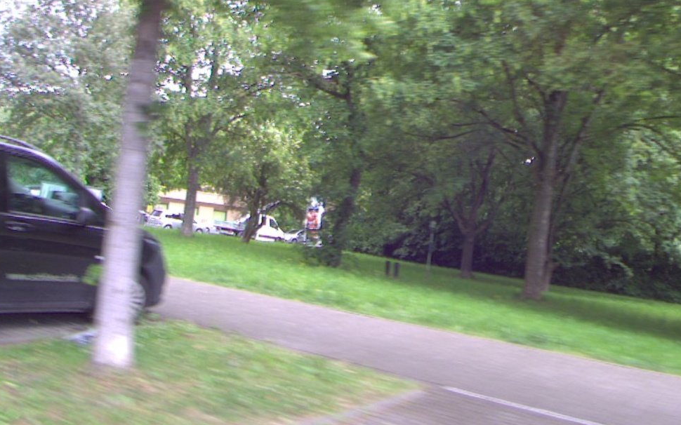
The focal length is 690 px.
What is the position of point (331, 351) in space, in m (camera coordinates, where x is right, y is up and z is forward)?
(-0.10, -1.45, 7.42)

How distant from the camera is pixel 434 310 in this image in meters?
11.0

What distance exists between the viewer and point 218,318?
8699 mm

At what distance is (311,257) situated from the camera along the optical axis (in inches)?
1001

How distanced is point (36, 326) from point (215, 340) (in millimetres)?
1862

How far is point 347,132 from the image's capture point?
75.2 feet

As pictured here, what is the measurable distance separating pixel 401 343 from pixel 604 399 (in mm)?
2619

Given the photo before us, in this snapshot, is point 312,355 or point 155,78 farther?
point 312,355

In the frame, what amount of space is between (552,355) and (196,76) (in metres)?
30.4

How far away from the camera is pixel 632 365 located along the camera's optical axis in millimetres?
8465

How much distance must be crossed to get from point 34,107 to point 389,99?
12.0 meters

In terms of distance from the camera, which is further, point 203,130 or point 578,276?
point 578,276

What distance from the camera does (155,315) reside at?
815 cm

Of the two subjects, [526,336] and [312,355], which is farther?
[526,336]

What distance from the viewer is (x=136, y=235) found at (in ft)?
17.5

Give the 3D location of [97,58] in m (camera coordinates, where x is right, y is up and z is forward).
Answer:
(-7.23, 4.41, 21.20)

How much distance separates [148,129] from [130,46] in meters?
0.60

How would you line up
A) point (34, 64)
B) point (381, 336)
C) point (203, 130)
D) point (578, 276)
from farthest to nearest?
point (578, 276) → point (203, 130) → point (34, 64) → point (381, 336)

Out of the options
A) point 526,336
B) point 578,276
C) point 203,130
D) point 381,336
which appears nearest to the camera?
point 381,336

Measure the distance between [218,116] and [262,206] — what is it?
1348cm

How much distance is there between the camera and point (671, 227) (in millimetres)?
28082

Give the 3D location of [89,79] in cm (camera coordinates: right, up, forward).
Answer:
(-822, 418, 2330)

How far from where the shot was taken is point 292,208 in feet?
133
